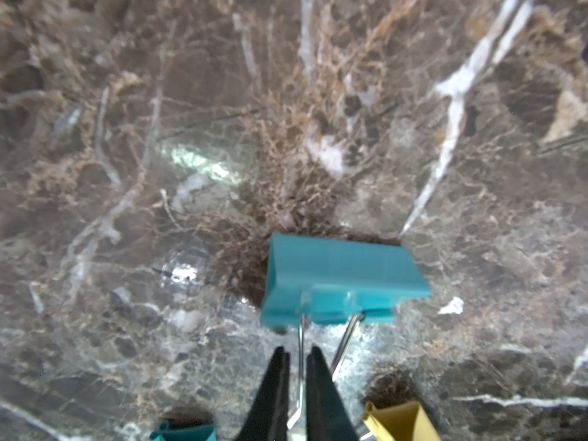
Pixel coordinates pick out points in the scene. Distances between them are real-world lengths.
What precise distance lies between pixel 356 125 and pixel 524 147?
6.0cm

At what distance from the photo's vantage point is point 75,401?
0.362ft

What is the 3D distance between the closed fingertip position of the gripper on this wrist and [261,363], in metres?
0.023

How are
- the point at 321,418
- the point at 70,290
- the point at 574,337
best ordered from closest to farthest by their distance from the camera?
the point at 321,418 → the point at 70,290 → the point at 574,337

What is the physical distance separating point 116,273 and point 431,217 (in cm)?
11.6

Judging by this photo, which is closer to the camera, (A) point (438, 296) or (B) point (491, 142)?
(B) point (491, 142)

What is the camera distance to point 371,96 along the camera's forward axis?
75 millimetres

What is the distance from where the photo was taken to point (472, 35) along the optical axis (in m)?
0.071

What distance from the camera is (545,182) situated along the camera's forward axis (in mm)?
88

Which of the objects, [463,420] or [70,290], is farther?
[463,420]

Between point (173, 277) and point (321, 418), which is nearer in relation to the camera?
point (321, 418)

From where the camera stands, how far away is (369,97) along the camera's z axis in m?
0.075

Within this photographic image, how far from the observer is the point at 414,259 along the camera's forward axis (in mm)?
96

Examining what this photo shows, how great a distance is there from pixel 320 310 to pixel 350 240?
1.02 inches

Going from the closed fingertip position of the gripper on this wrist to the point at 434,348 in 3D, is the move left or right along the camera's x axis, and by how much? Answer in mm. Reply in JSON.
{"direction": "right", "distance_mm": 64}

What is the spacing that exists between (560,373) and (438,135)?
14.1cm

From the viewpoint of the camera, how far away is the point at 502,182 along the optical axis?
0.087 metres

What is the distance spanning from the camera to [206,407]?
11.6 centimetres

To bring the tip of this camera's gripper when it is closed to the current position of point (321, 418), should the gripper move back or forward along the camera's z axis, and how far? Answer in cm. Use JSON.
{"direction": "back", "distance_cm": 3.3}

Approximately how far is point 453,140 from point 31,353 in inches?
6.91

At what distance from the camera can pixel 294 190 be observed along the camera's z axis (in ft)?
0.274

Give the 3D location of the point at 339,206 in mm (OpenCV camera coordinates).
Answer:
(16, -5, 86)

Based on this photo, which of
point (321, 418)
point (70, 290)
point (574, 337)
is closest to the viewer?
point (321, 418)

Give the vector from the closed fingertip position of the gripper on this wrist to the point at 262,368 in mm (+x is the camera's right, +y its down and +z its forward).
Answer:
(-15, 11, 15)

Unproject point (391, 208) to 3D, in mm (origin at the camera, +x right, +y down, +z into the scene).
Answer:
(35, -4, 88)

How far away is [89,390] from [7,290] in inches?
2.04

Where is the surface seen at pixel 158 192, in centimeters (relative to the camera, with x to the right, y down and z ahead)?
(-4.4, -0.8, 8.1)
